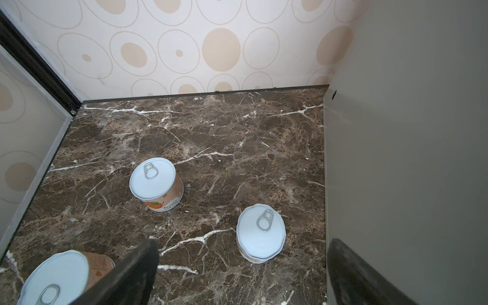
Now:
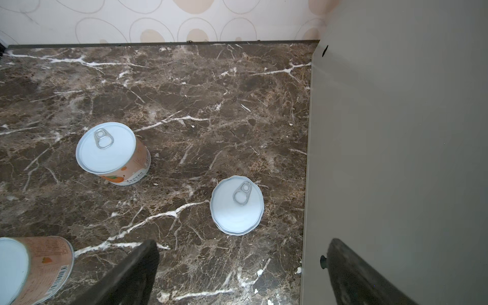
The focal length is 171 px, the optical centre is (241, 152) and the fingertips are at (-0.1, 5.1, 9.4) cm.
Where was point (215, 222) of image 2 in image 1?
[241, 247]
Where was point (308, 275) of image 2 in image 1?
out of view
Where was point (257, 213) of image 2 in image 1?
[280, 239]
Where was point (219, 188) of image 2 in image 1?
[244, 214]
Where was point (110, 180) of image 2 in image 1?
[151, 207]
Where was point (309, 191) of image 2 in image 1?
[329, 221]
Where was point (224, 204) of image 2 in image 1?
[249, 229]
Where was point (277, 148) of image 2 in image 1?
[295, 180]
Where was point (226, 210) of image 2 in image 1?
[251, 236]
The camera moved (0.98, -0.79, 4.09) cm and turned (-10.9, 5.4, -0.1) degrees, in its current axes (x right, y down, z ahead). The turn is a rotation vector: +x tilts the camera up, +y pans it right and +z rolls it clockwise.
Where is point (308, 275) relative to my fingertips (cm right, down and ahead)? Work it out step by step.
Same point in image 1: out of view, so can't triangulate
Depth by eye ≈ 24.5 cm
Right of the camera ≈ 9.6 cm
Down from the camera ≈ 16.5 cm
From the fingertips = (right, down, depth) - fingertips = (9.6, 16.5, 24.5) - (-0.1, 5.1, 9.4) = (9.7, 11.4, 15.1) cm
Between the fingers? no
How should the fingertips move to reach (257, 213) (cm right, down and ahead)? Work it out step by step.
Same point in image 1: (280, 239)
Lens distortion: small, but non-square pixels can throw off triangulation
Depth by eye ≈ 23.3 cm
Right of the camera ≈ 2.2 cm
Down from the camera ≈ 7.7 cm
From the fingertips = (right, down, depth) - fingertips = (2.2, 7.7, 23.3) - (-0.1, 5.1, 9.4) = (2.3, 2.6, 13.9) cm
Between the fingers? no
